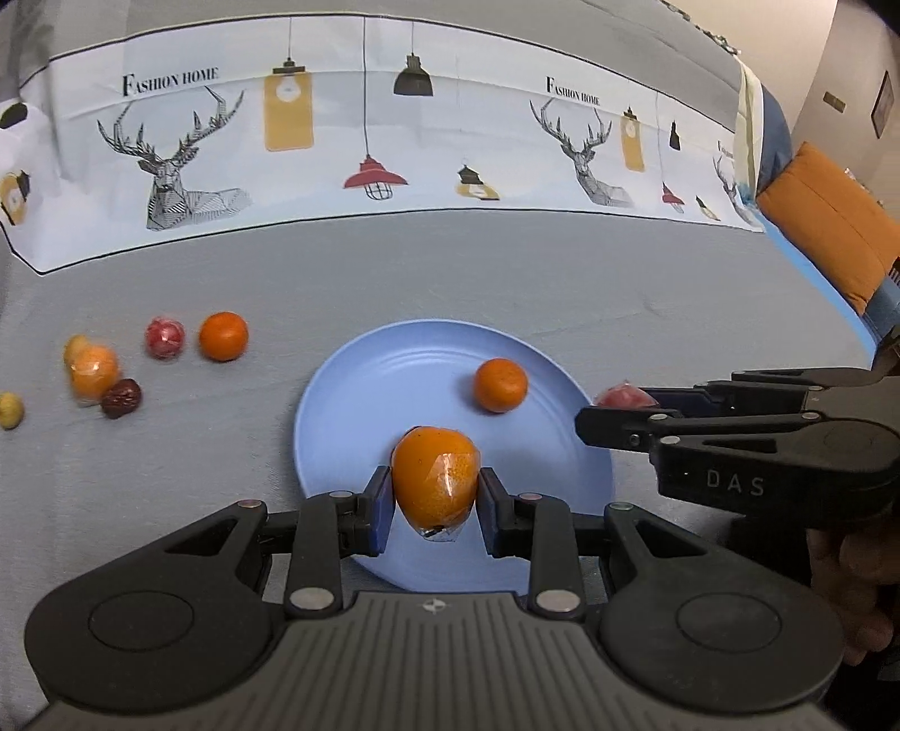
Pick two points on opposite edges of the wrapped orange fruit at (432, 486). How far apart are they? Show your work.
Real size ≈ 4.0 cm
Edge pixels: (426, 538), (439, 428)
Size in pixels = √((439 − 426)² + (538 − 428)²) = 111 px
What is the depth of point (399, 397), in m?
0.28
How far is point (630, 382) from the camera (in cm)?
34.5
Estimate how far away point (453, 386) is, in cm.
29.7
